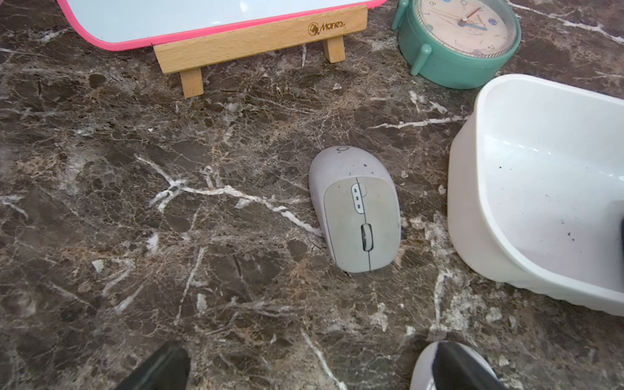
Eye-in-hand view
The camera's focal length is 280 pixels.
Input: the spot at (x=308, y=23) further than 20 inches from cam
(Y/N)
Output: N.
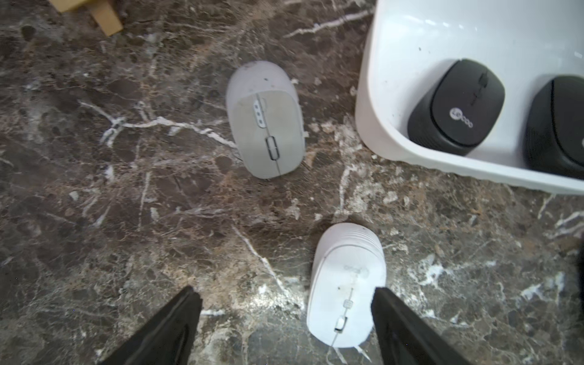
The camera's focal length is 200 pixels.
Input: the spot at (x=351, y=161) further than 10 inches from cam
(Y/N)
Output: N.
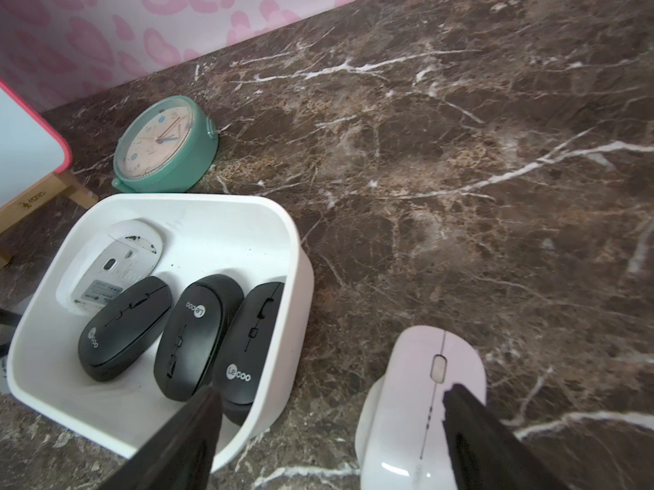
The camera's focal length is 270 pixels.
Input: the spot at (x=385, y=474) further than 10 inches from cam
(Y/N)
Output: N.
